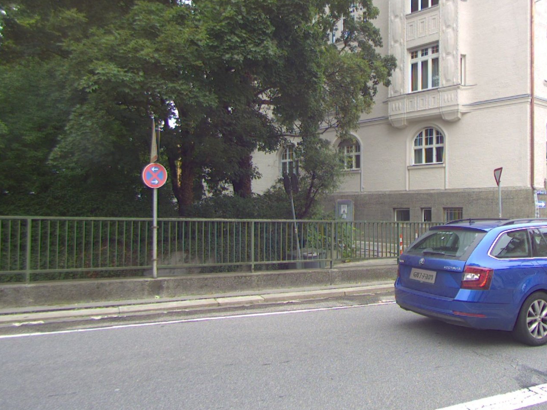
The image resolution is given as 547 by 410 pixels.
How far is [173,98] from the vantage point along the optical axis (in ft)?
28.3

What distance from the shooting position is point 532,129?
1799cm

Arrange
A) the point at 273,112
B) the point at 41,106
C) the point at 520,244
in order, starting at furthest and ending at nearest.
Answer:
the point at 41,106
the point at 273,112
the point at 520,244

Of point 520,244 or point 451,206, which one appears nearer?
point 520,244

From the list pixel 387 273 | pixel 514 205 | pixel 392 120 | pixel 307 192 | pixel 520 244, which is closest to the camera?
pixel 387 273

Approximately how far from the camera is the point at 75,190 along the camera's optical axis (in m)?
12.9

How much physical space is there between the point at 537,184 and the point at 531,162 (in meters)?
1.03

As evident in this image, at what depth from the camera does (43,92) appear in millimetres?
12016

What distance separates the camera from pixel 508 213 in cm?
1804

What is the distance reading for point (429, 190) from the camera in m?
20.7

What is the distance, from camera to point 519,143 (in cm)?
1784

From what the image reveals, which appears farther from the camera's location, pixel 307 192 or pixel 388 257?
pixel 307 192

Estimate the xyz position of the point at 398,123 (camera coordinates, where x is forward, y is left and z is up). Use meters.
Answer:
(21.74, -6.60, 4.14)

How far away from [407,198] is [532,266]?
17.4 meters

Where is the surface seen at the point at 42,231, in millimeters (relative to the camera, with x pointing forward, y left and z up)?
(12437, 6329, -704)

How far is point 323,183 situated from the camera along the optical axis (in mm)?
14646

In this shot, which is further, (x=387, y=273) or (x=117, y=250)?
(x=117, y=250)

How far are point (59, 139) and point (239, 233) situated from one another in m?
6.01

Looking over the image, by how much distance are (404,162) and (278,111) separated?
12.8 meters

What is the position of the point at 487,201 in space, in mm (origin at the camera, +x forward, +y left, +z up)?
(18673, -9884, 160)

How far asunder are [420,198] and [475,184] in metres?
2.84

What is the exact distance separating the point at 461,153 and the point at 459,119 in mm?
1581

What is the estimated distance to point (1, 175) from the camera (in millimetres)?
11918
